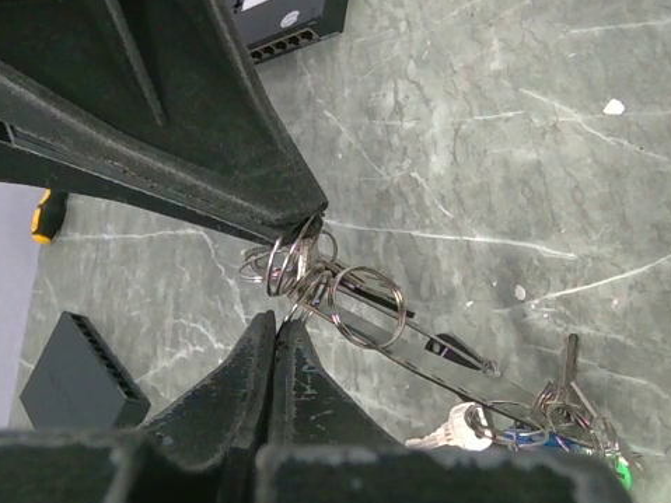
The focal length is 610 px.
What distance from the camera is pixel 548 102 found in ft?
1.13

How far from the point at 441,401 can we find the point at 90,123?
10.25 inches

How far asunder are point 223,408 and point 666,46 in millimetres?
315

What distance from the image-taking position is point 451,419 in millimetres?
321

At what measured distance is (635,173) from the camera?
303mm

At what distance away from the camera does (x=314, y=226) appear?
128 mm

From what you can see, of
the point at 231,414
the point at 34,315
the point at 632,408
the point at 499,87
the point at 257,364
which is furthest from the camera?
the point at 34,315

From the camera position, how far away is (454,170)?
14.56 inches

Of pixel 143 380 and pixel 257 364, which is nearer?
pixel 257 364

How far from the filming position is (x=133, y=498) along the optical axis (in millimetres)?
34

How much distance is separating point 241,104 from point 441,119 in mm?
275

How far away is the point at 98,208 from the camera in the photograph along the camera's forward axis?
642 millimetres

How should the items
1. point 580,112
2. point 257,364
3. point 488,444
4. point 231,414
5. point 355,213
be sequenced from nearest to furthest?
point 231,414 → point 257,364 → point 488,444 → point 580,112 → point 355,213

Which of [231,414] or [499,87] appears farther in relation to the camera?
[499,87]

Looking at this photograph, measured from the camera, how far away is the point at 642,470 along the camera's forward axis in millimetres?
263

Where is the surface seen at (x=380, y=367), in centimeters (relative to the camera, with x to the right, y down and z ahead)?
(2.6, 6.9, 36.0)

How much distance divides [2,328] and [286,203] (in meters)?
0.66

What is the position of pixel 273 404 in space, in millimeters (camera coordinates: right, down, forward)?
(-9, 23, 92)

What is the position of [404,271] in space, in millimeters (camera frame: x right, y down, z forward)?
(41, 12, 370)

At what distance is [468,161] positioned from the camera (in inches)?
14.36

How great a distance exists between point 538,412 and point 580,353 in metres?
0.04

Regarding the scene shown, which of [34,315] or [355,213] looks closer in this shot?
[355,213]

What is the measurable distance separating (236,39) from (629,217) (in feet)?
0.77
